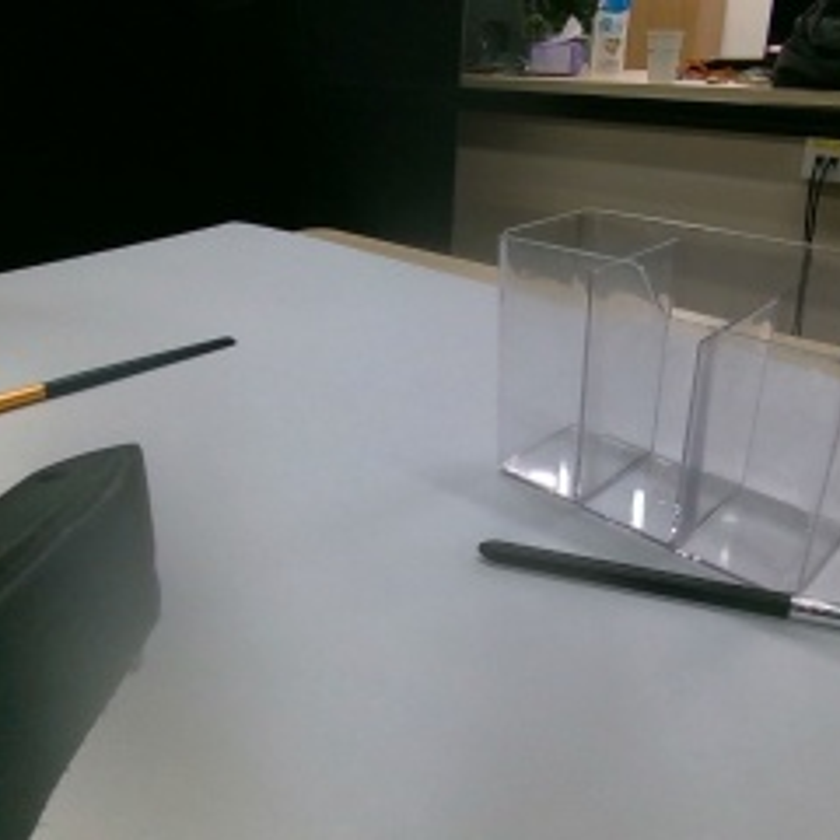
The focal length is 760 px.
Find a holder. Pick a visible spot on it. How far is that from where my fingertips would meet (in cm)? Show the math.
Where the fingertips would meet: at (513, 462), depth ≈ 11.2 cm
Holder: at (687, 418), depth ≈ 24.6 cm
Ahead = object depth − fingertip depth = 24.6 − 11.2 = 13.4 cm
Right of the fingertips ≈ 6.7 cm
Down from the fingertips ≈ -0.6 cm
Distance = √(ahead² + right² + down²) = √(13.4² + 6.7² + (-0.6)²) = 15.0 cm
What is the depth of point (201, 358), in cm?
43.7
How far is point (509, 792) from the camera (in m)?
0.18
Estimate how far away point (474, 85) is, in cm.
141.6
